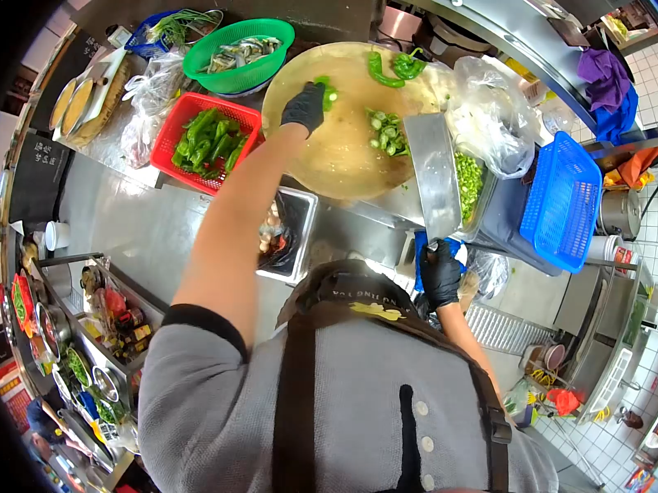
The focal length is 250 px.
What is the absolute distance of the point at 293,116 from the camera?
1.371 feet

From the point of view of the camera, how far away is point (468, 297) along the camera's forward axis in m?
1.312

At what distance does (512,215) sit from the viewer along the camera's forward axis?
65.3 centimetres

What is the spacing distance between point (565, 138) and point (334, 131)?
0.720 meters

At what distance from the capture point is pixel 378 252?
4.916 feet

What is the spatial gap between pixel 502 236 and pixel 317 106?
65.0cm

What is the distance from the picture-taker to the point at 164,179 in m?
0.644

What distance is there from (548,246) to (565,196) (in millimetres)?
209

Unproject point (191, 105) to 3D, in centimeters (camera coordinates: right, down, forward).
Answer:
(-41.4, -40.8, 57.8)

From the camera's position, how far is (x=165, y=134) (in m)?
0.572

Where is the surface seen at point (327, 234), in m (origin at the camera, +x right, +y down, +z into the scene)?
(-0.009, -0.070, 1.448)

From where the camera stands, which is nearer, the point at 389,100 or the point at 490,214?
the point at 389,100

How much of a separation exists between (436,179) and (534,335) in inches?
91.87

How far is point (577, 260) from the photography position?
1.814 ft

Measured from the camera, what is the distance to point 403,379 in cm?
18.1

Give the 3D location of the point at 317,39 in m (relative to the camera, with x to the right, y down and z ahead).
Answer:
(-0.059, -0.654, 0.601)

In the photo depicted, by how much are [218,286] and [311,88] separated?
0.403 metres

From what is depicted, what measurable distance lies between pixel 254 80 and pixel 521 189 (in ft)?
2.820

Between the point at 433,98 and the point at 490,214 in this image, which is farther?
the point at 490,214

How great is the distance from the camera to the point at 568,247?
1.966ft
